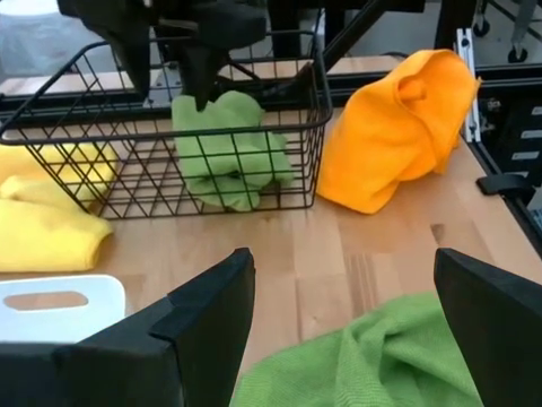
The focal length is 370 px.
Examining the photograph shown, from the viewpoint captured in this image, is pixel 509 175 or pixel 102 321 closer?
pixel 102 321

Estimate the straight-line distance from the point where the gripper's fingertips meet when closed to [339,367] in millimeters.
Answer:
137

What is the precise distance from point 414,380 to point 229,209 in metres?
0.253

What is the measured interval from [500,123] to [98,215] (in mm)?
583

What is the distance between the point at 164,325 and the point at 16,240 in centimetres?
36.6

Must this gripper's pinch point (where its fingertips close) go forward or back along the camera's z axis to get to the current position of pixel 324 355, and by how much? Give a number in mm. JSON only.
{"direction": "forward", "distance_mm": 155}

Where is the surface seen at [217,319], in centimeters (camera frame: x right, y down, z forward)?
(-1.1, 2.4, 7.8)

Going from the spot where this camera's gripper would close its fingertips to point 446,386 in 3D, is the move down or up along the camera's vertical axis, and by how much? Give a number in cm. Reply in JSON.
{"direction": "down", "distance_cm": 9.4}

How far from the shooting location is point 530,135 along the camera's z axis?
54.9 cm

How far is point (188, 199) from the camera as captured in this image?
429mm

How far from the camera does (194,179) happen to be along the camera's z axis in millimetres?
364

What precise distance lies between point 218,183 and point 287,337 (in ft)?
0.522

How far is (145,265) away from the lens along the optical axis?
0.366 m

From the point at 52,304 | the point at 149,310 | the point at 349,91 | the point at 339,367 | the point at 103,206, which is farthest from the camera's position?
the point at 349,91

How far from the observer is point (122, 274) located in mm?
362

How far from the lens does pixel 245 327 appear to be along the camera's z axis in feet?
0.316

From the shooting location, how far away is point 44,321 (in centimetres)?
28.5

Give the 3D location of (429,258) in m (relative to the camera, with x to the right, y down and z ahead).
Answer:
(0.150, 0.052, 0.332)

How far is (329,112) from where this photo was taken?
1.052 feet

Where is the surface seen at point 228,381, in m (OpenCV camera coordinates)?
(-0.010, 0.041, 0.085)

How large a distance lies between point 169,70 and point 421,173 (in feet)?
1.454

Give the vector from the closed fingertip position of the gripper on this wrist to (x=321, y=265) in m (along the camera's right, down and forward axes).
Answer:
(0.026, 0.038, 0.234)

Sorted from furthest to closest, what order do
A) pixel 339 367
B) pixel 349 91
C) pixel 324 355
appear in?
pixel 349 91
pixel 324 355
pixel 339 367

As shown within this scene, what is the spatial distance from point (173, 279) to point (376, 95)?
258 mm

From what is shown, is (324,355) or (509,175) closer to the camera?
(324,355)

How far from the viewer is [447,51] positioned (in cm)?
38.5

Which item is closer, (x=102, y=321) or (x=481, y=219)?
(x=102, y=321)
